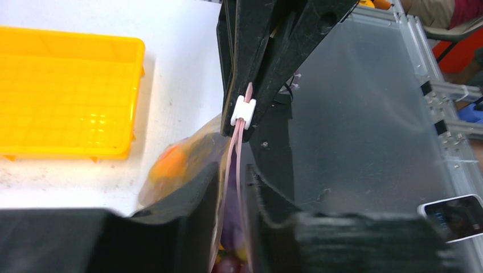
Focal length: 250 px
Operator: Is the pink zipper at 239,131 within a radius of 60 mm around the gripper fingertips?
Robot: Yes
